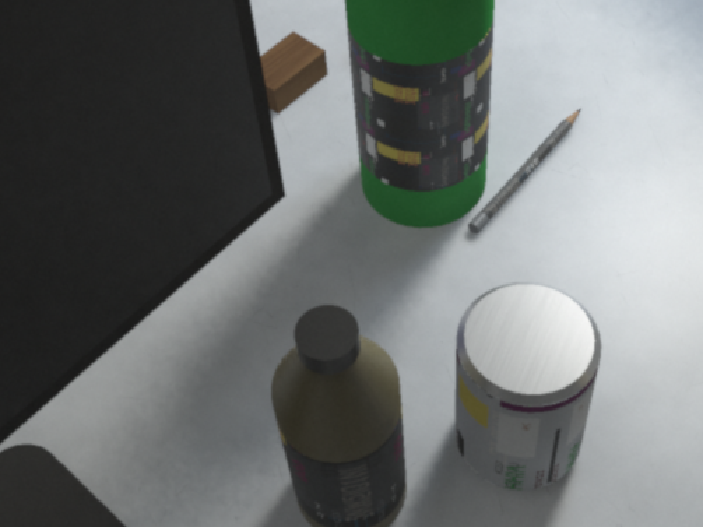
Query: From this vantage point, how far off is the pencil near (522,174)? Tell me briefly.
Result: Measured from the camera, the pencil near (522,174) is 29.9in away.
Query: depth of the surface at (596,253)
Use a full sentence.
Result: The range from the camera to the surface at (596,253) is 28.6in.
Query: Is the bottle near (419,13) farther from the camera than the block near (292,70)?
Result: nope
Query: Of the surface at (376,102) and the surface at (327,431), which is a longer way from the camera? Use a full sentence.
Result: Of the surface at (376,102) and the surface at (327,431), the one farther from the camera is the surface at (376,102).
